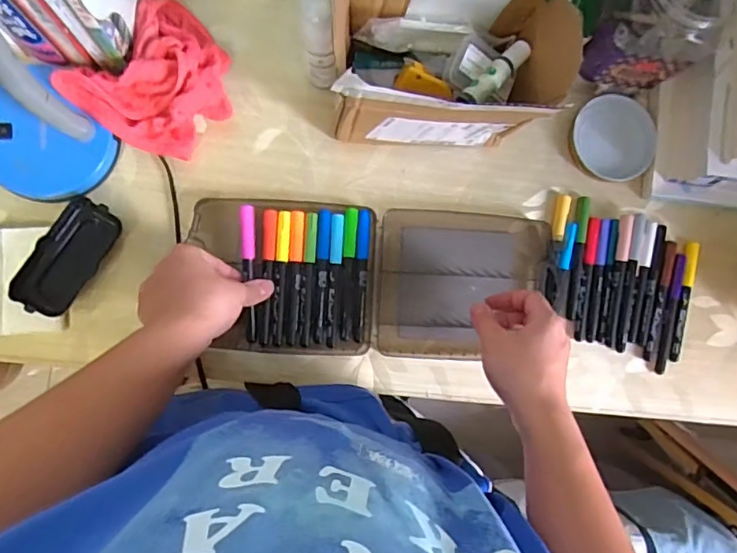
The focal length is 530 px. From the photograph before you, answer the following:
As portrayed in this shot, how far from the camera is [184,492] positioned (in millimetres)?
251

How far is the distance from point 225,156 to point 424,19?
9.10 inches

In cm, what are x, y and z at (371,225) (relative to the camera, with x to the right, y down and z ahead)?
(0.3, -5.1, 54.2)

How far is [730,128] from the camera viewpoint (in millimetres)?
526

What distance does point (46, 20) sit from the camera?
43.0 cm

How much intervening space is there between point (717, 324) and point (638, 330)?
0.096 metres

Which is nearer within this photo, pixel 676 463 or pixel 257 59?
pixel 257 59

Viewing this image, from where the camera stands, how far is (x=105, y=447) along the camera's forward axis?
0.322 m

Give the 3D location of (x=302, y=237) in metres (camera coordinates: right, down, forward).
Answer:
(-0.065, -0.039, 0.532)

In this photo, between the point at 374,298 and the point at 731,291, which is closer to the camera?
the point at 374,298

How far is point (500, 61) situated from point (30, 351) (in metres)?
0.509

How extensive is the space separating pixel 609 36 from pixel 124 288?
1.706 feet

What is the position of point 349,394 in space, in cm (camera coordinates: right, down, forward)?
(-1.7, 11.0, 50.0)

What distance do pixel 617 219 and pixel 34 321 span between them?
1.940 ft

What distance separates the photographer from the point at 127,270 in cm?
51.9

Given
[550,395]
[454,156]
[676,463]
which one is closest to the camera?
[550,395]

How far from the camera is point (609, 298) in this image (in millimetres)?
569

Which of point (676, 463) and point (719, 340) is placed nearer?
point (719, 340)

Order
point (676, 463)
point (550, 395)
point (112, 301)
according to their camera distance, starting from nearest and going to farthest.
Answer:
point (550, 395), point (112, 301), point (676, 463)

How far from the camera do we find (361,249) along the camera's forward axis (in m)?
0.539

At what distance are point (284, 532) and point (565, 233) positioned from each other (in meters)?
0.455

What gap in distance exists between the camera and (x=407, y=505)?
27.4 cm

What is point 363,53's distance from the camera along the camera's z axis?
0.534 metres
